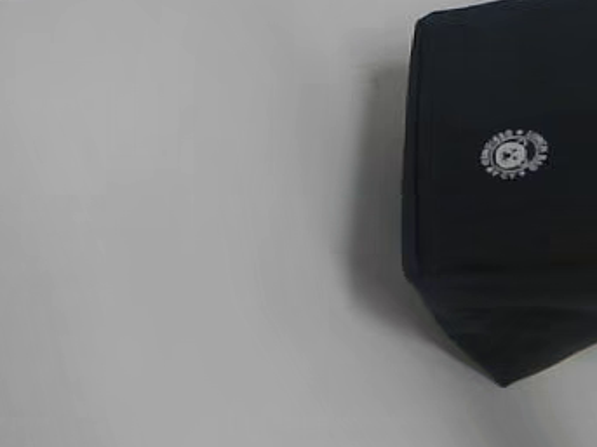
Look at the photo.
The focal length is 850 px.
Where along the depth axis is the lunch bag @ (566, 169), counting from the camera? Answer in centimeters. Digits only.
44.5
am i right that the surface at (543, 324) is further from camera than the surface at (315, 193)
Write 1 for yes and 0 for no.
0
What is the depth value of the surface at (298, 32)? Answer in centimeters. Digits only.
61.1
